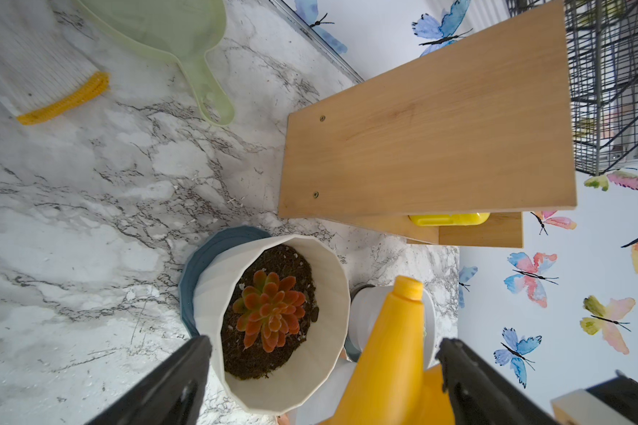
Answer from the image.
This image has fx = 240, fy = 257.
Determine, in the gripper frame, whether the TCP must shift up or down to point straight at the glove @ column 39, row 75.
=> up
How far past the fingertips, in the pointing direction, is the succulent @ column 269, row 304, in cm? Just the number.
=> 9
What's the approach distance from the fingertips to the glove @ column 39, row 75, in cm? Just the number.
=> 16
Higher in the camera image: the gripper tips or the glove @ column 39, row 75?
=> the glove @ column 39, row 75
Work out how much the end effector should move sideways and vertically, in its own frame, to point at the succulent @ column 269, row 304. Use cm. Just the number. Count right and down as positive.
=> -5, 8
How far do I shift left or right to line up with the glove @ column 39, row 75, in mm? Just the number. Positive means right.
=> -227
